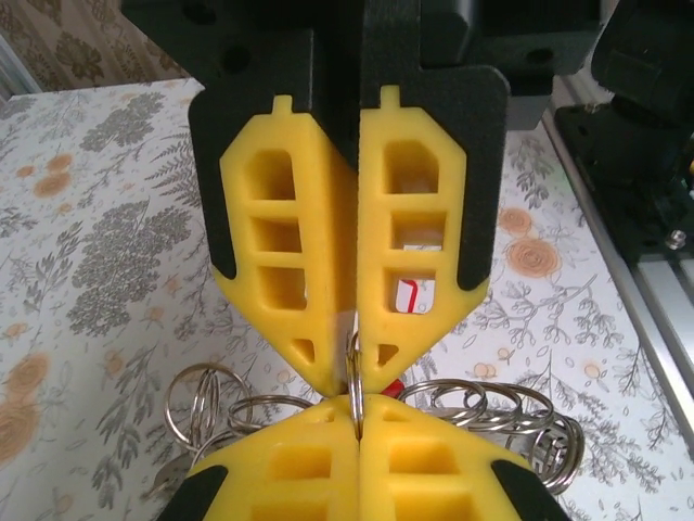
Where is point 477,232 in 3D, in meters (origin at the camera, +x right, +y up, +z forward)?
(0.023, 0.005, 0.077)

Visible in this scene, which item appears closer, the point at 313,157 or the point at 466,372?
the point at 313,157

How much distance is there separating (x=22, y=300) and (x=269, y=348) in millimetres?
233

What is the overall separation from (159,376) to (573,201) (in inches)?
14.18

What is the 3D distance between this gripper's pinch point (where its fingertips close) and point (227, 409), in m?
0.214

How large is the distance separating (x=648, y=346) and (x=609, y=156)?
0.536 ft

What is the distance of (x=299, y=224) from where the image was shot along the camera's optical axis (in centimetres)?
8.4

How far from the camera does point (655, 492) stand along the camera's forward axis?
0.224 meters

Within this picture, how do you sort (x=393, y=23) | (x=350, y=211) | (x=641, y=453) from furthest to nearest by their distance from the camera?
(x=641, y=453), (x=350, y=211), (x=393, y=23)

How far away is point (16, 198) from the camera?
1.494ft

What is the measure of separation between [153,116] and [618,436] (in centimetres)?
57.4

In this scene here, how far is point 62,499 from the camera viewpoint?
10.04 inches

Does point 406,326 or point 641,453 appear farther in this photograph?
point 641,453

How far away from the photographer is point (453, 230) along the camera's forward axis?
0.078m

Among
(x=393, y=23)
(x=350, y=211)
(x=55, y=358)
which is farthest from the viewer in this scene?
(x=55, y=358)

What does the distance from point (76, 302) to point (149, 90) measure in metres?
0.354

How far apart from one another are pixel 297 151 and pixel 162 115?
0.531 metres

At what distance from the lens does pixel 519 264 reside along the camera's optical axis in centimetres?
32.7

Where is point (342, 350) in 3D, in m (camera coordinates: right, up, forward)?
(-0.002, -0.020, 0.095)

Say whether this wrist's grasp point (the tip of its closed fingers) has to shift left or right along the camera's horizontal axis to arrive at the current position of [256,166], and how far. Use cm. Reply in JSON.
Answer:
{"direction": "left", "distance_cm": 2.1}

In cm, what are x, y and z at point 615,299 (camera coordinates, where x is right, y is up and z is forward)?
(18.9, -2.7, 29.9)

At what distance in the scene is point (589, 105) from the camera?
1.404 ft

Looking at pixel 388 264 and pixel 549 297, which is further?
pixel 549 297

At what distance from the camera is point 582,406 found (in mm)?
256

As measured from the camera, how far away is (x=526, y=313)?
30.0 cm

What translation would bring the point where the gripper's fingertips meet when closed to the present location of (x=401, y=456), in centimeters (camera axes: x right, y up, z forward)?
(0.7, 0.1, -2.2)

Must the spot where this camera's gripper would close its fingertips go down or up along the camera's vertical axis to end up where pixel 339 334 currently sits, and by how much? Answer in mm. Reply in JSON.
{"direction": "up", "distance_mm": 18}
